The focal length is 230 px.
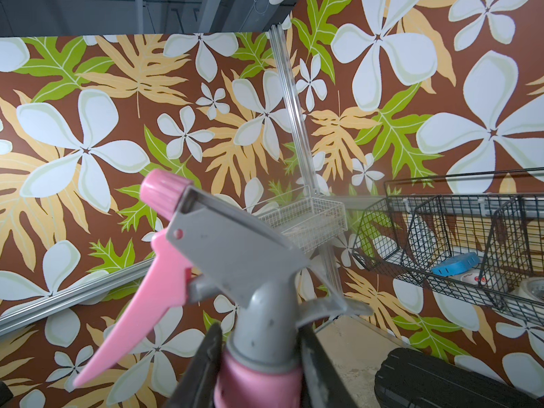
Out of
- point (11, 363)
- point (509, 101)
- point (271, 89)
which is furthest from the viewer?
point (271, 89)

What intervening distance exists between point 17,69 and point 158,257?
0.663 m

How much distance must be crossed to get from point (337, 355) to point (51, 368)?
71.3cm

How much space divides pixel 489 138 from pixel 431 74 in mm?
143

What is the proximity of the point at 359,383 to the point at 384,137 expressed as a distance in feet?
1.842

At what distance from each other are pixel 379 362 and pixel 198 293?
0.704 meters

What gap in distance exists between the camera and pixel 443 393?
454 mm

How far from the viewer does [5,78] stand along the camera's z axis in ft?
1.432

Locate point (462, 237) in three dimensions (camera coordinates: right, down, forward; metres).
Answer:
(0.372, 0.062, 0.477)

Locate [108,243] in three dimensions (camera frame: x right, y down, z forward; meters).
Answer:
(-0.397, 0.089, 0.527)

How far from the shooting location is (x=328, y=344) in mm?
719

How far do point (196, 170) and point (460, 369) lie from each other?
73.1 centimetres

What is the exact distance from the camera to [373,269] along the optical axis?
699 mm

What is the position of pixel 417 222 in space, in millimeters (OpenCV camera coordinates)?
(327, 40, 543)

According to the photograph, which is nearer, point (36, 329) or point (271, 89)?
point (36, 329)

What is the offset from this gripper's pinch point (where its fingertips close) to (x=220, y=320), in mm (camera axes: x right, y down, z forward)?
(-152, 274, 581)

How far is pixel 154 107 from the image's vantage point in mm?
576

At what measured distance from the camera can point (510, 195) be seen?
37.9cm

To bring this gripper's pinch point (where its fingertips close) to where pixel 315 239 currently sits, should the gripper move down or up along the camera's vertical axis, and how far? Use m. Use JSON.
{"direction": "down", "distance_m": 0.040}

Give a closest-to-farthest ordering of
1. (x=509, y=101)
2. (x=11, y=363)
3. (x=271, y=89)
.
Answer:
(x=509, y=101) < (x=11, y=363) < (x=271, y=89)

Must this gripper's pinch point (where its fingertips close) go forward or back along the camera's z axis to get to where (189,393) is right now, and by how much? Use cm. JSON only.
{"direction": "back", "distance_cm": 3.5}

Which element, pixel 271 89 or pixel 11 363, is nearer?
pixel 11 363

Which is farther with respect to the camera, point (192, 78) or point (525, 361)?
point (192, 78)

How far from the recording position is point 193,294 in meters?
0.103

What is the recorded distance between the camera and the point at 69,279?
1.608 ft

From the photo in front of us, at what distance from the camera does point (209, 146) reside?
0.649 m

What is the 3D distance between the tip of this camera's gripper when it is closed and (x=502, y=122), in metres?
0.497
